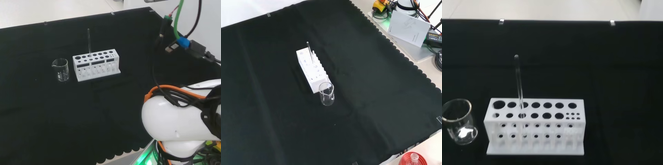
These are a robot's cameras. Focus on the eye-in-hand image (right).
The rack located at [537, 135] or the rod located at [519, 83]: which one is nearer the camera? the rod
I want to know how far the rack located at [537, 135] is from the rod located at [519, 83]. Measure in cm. about 16.8 centimetres
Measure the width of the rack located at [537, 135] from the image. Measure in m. about 0.132 metres
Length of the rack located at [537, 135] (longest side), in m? about 0.228 metres
